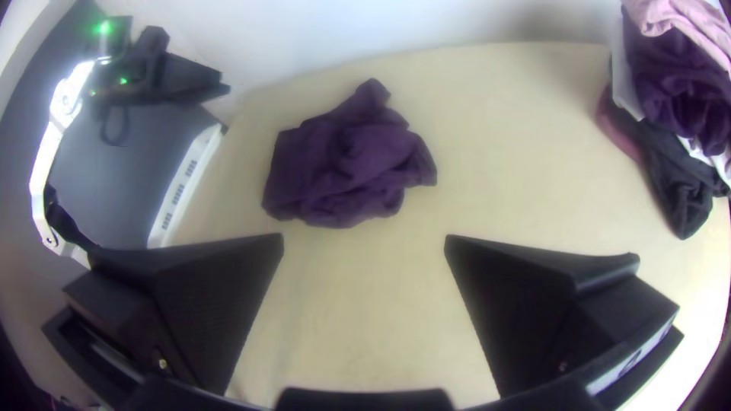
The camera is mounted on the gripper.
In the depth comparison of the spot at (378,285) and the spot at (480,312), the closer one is the spot at (480,312).
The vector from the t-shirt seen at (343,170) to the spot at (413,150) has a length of 3.7 inches.
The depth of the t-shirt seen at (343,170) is 13.2 inches.
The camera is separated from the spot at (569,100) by 11.0 inches.
